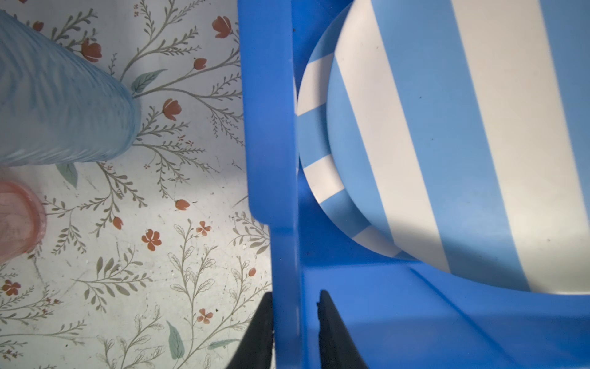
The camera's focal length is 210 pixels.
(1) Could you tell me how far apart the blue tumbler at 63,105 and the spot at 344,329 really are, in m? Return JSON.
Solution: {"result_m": 0.171}
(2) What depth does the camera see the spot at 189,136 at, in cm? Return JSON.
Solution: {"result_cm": 17.4}
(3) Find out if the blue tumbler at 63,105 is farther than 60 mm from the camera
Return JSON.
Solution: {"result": true}
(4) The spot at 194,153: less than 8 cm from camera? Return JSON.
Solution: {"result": false}
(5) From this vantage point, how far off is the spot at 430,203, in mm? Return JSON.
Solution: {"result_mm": 132}
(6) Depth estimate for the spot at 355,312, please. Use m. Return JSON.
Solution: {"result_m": 0.127}
